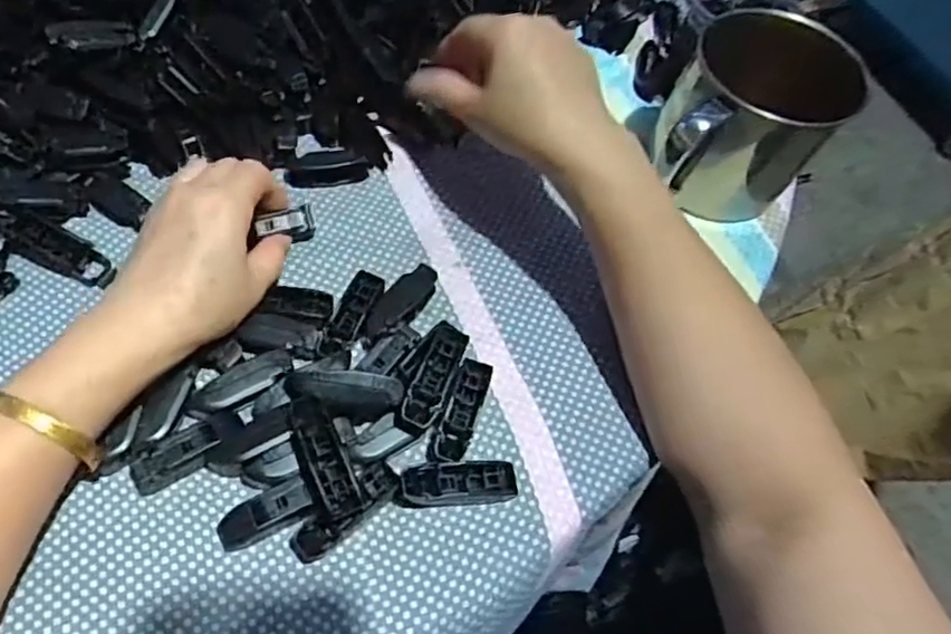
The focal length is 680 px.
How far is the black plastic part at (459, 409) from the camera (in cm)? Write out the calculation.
Edge pixels: (478, 361), (441, 462)
True size ≈ 5.4 cm
Apparent size = √((478 − 441)² + (462 − 361)²) = 108 px
Depth = focal length × true size ÷ apparent size = 680 × 5.4 ÷ 108 = 34.0 cm
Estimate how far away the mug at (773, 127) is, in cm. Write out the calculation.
Edge pixels: (838, 37), (676, 205)
True size ≈ 13.7 cm
Apparent size = √((838 − 676)² + (205 − 37)²) = 233 px
Depth = focal length × true size ÷ apparent size = 680 × 13.7 ÷ 233 = 40.0 cm
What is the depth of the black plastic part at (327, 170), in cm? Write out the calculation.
Edge pixels: (284, 175), (371, 164)
True size ≈ 5.5 cm
Apparent size = √((371 − 284)² + (175 − 164)²) = 88 px
Depth = focal length × true size ÷ apparent size = 680 × 5.5 ÷ 88 = 42.5 cm
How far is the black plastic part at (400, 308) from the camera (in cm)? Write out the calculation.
Edge pixels: (367, 338), (434, 270)
True size ≈ 5.3 cm
Apparent size = √((434 − 367)² + (338 − 270)²) = 95 px
Depth = focal length × true size ÷ apparent size = 680 × 5.3 ÷ 95 = 37.9 cm
